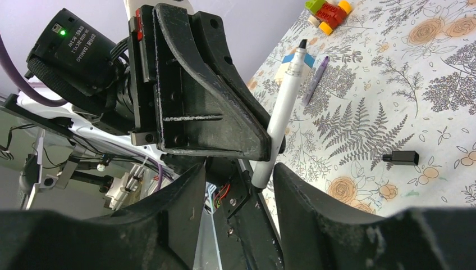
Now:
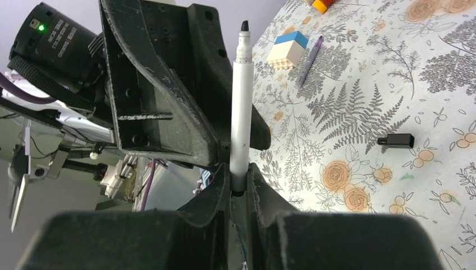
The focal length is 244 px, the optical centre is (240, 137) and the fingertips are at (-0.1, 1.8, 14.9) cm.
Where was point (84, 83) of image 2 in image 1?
[97, 88]
